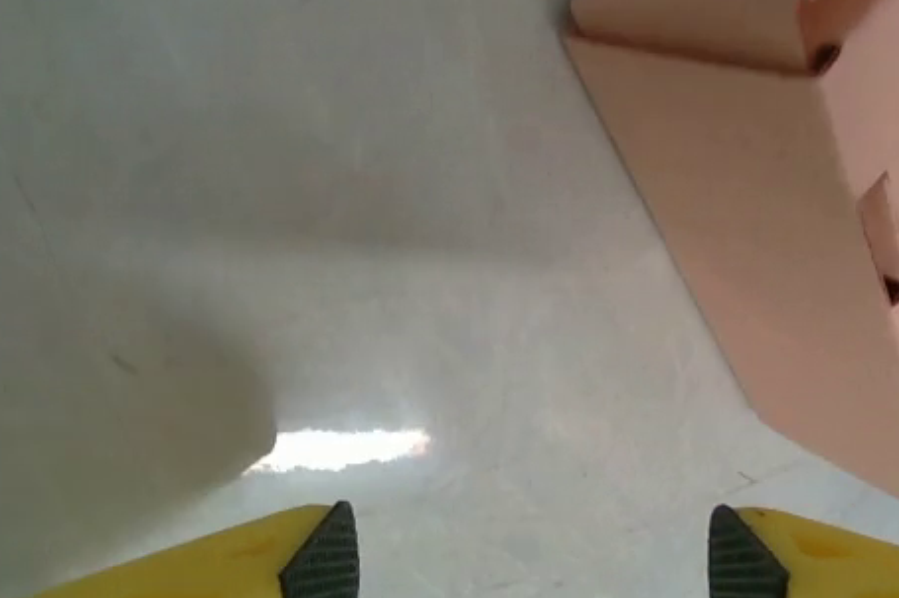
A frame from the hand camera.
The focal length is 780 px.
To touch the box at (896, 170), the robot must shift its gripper 40mm right, 43mm up and 13mm forward.
